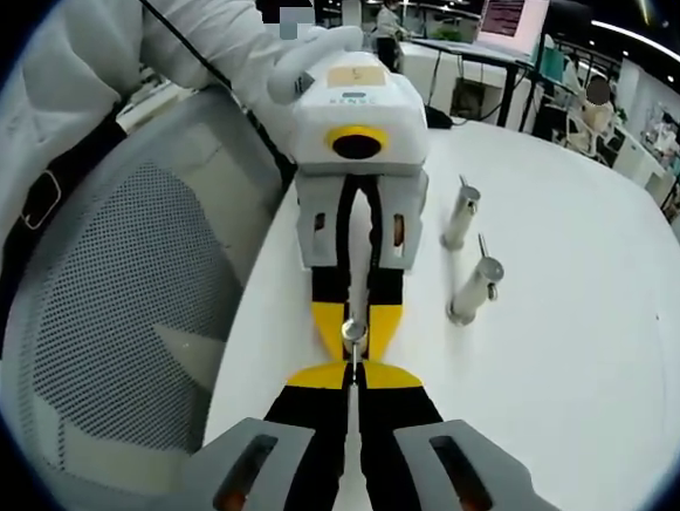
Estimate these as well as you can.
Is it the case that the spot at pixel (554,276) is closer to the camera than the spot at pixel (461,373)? no
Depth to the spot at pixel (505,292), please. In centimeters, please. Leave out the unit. 19.1
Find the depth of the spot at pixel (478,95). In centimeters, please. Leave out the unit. 165.8
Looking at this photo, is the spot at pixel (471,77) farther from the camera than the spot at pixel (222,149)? yes
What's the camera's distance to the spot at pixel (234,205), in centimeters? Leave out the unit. 25.7
